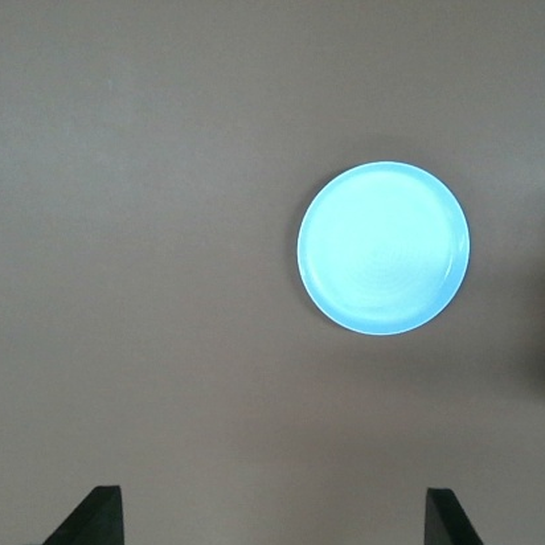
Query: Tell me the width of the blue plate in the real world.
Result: 18.5 cm
